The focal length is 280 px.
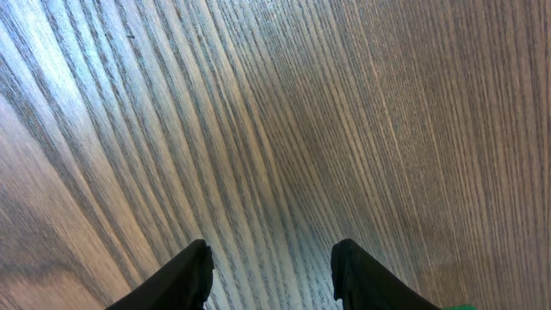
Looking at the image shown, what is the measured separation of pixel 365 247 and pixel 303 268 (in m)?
0.033

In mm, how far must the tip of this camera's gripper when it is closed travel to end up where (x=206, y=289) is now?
25

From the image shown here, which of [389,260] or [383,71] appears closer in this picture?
[383,71]

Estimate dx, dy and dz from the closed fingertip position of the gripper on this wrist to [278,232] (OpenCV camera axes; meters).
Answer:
(0.002, 0.004, 0.041)

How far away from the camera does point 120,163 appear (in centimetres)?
12.3

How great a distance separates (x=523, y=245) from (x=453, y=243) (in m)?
0.038

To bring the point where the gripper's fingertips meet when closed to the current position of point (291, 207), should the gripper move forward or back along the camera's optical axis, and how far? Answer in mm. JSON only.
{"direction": "forward", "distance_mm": 37}

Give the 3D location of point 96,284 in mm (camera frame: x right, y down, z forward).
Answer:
(-92, 66, 142)

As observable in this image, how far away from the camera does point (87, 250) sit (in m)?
0.136

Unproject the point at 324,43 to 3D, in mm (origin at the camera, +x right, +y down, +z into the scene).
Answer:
(19, -44, 110)

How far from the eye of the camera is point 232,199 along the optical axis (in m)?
0.130

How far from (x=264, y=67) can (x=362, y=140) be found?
5.3cm

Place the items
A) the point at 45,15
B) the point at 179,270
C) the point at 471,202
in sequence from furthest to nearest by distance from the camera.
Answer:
the point at 471,202 > the point at 45,15 > the point at 179,270

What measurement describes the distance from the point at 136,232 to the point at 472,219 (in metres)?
0.165

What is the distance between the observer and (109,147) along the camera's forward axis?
12.0 centimetres

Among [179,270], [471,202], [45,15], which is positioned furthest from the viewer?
[471,202]

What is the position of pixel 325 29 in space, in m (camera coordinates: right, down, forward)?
(0.020, -0.049, 0.109)

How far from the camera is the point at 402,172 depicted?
12.9cm

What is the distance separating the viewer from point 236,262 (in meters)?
0.141

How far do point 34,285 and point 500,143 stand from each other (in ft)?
0.777

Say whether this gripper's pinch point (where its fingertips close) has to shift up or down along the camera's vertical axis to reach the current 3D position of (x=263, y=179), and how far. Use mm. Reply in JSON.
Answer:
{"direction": "up", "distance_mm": 23}

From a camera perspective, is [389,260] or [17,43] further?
[389,260]

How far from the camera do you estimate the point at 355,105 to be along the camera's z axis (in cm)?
11.8

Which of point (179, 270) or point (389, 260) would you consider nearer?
point (179, 270)

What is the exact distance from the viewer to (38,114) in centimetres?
11.5

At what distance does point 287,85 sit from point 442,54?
0.212ft

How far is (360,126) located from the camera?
0.397 ft
